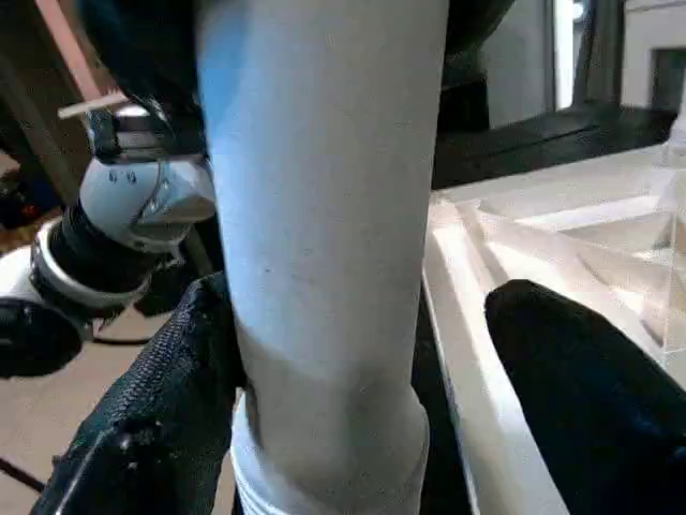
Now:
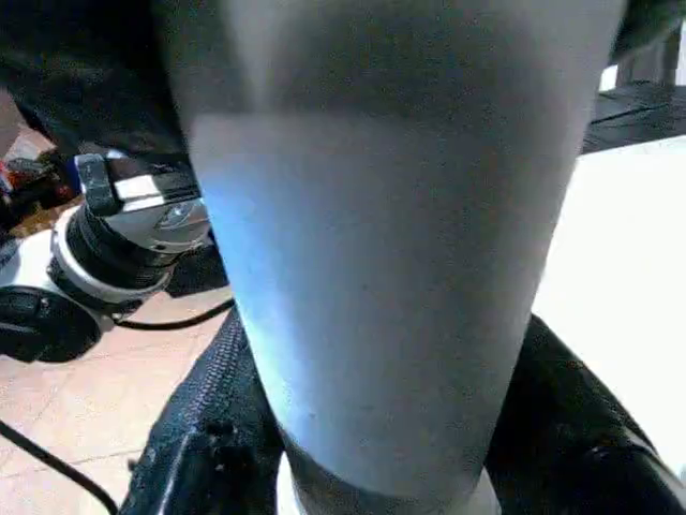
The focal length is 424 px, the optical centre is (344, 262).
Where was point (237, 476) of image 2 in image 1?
on the gripper
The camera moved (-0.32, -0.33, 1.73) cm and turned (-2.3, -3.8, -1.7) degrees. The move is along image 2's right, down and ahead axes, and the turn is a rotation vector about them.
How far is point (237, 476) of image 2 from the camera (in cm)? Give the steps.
Match in image 1: it moves with the camera, so can't triangulate
Depth ≈ 6.6 cm
